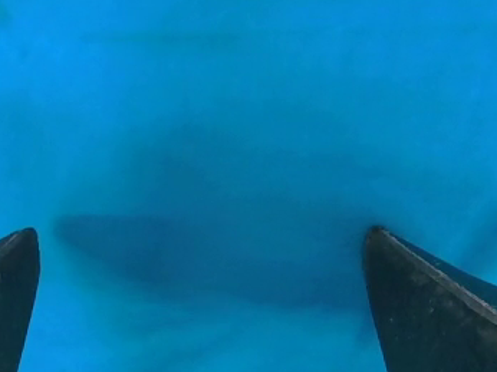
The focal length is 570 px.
the cloth at (x=201, y=117) forward offset from the gripper tips along the gripper's axis = 2.4 cm
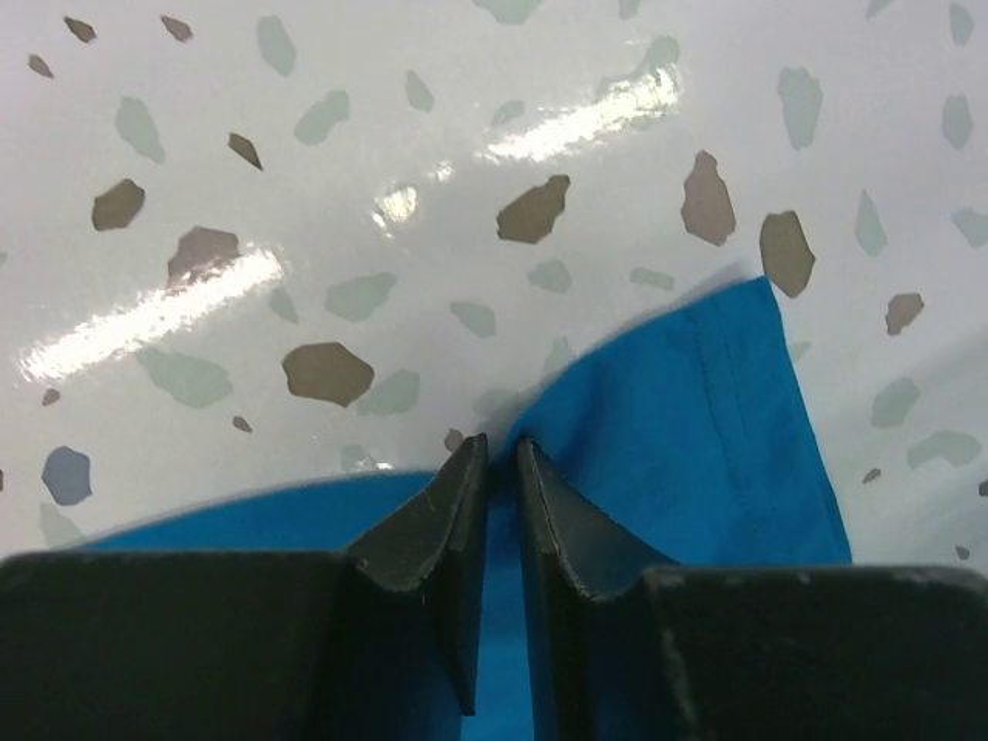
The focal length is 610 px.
the cloth at (x=676, y=425) forward offset from the gripper tips along the gripper's axis = 0.6 cm
